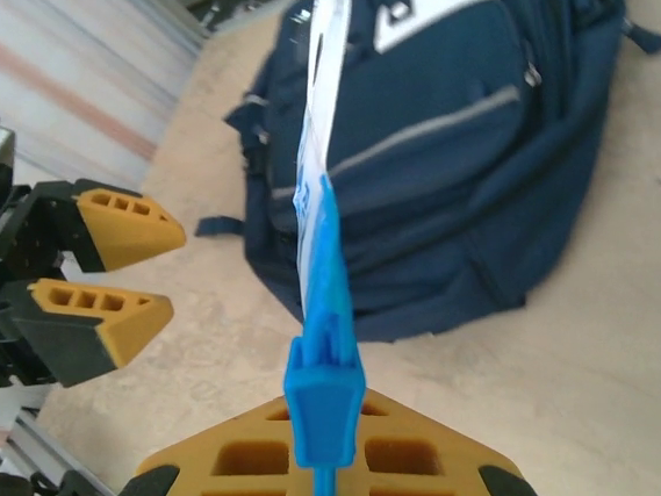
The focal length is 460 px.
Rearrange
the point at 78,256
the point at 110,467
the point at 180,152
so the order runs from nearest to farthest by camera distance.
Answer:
the point at 78,256 → the point at 110,467 → the point at 180,152

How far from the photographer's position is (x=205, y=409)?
47.9cm

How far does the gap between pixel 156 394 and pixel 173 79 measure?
1.849ft

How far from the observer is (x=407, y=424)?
75 mm

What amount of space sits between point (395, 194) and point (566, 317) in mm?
145

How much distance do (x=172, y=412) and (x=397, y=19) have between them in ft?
1.526

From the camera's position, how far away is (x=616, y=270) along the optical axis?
0.301 m

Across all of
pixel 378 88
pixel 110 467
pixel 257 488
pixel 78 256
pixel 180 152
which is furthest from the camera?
pixel 180 152

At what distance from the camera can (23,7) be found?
645mm

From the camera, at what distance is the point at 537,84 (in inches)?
11.70

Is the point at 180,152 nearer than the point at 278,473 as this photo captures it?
No

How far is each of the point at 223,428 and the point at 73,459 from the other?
0.648 m

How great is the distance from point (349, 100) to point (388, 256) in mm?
159

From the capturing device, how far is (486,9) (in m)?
0.323

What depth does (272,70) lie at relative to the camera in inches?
20.81

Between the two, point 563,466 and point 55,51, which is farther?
point 55,51

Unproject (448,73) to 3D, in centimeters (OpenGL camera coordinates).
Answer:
(8.6, 12.7, -33.0)

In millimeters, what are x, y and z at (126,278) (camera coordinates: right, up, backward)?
(-313, -46, -691)

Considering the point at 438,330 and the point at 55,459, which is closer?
the point at 438,330

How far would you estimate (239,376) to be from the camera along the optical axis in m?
0.467

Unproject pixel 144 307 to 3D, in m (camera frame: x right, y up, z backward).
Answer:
(-0.091, -0.029, -0.222)

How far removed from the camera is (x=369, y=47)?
405 mm

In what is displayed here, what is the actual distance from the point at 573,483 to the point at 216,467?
28.4 cm
